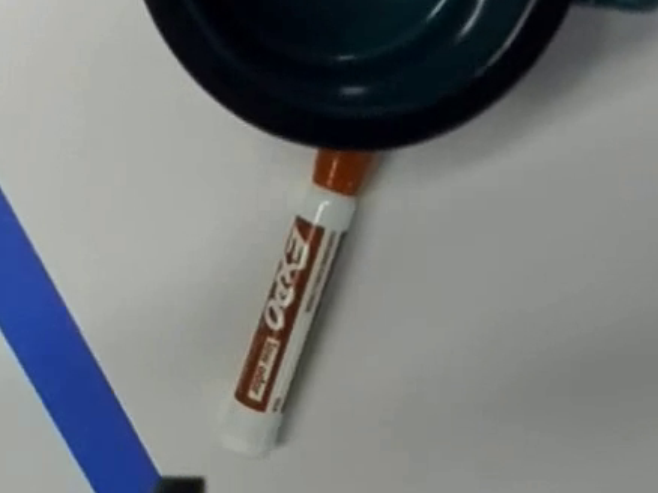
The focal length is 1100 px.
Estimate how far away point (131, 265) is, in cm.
35.7
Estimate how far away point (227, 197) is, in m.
0.349
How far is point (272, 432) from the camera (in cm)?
37.5
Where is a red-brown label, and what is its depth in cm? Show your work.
Location: (305, 235)
Endpoints: (248, 407), (311, 225)
Size in pixels = √((311 - 248)² + (407 - 225)²) = 193 px
True size ≈ 6.5 cm
Depth = focal length × true size / size in pixels = 1100 × 6.5 / 193 = 37.0 cm
